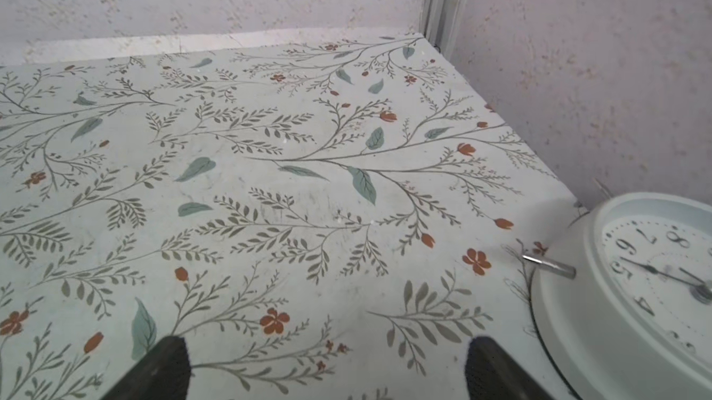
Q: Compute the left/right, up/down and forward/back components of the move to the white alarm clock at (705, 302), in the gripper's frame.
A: 6.7 in right, 1.5 in down and 2.2 in forward
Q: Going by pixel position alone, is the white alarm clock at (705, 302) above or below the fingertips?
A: above
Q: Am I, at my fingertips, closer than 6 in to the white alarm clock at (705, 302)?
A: no
